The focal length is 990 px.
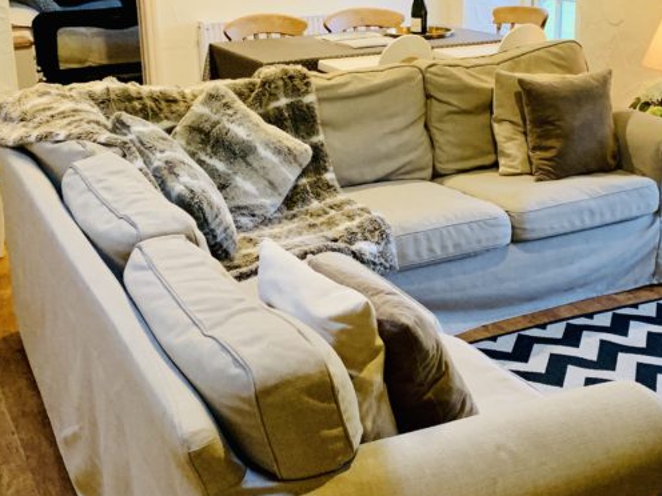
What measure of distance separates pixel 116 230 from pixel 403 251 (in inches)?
49.1

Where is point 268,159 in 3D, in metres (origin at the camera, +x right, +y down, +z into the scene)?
(-0.21, -0.30, 3.27)

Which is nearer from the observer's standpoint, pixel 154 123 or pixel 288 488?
pixel 288 488

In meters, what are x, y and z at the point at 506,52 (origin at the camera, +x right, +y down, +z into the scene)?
(0.71, -0.79, 3.93)

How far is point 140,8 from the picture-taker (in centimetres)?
580

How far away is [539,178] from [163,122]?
4.56ft

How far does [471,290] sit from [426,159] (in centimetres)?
60

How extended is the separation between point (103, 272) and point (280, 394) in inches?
29.5

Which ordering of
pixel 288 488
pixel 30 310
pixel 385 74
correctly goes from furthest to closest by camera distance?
pixel 385 74, pixel 30 310, pixel 288 488

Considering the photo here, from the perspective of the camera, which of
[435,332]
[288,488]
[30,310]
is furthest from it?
[30,310]

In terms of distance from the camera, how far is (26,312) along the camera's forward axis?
3.18 meters

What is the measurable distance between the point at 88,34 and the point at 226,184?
4.08m

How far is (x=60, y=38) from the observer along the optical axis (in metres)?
6.76

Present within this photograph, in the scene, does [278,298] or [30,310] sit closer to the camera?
[278,298]

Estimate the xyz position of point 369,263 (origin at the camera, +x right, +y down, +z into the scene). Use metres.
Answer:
(0.12, 0.04, 3.10)

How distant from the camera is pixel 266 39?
5.05 m

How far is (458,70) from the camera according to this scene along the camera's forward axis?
151 inches

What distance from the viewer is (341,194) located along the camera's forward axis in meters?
3.45

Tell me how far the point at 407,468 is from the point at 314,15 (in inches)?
194

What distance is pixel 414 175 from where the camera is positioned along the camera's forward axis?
12.3ft

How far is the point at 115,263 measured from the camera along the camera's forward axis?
7.29 feet

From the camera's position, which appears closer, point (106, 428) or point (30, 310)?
point (106, 428)

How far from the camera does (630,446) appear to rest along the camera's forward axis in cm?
169
